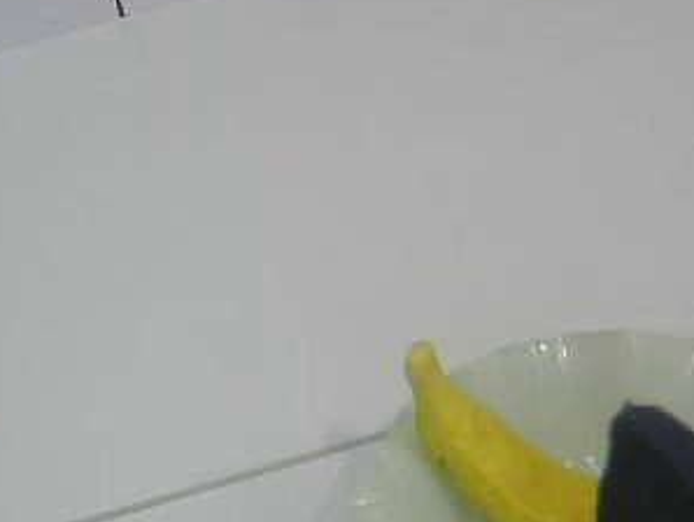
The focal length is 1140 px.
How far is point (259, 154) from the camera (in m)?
0.860
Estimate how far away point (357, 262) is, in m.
0.732
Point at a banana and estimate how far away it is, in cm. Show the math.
Pixel: (539, 504)
Edge pixels: (470, 502), (522, 439)
Size in pixels = √((522 − 470)² + (502 − 439)²) = 82 px
Real size ≈ 3.7 cm
Depth = focal length × real size / size in pixels = 1140 × 3.7 / 82 = 51.4 cm
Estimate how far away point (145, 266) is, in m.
0.777
